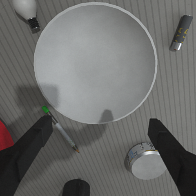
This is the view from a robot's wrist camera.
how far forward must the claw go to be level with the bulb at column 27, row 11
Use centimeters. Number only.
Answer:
11.1
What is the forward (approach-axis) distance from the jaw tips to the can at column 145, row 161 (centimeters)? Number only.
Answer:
14.2
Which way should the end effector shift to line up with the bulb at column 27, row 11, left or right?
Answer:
left
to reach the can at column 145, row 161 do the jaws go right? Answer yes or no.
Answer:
yes
